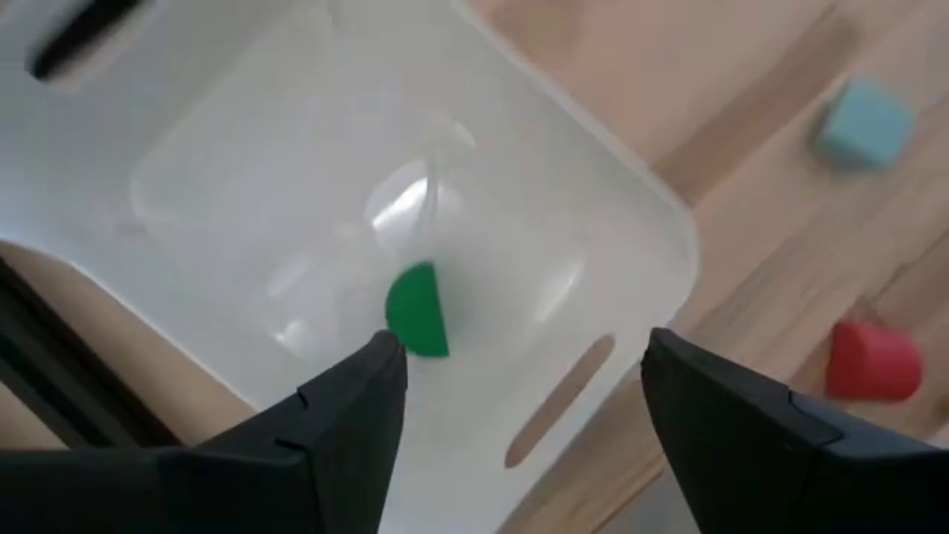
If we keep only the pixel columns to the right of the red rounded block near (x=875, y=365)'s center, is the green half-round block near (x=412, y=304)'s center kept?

No

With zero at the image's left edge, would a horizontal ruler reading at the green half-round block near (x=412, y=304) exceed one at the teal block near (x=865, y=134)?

No

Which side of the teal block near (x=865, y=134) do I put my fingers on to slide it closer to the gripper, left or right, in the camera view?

Right

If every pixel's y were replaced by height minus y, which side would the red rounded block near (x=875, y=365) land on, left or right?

Right

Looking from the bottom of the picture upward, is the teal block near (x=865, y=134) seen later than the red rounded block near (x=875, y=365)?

Yes

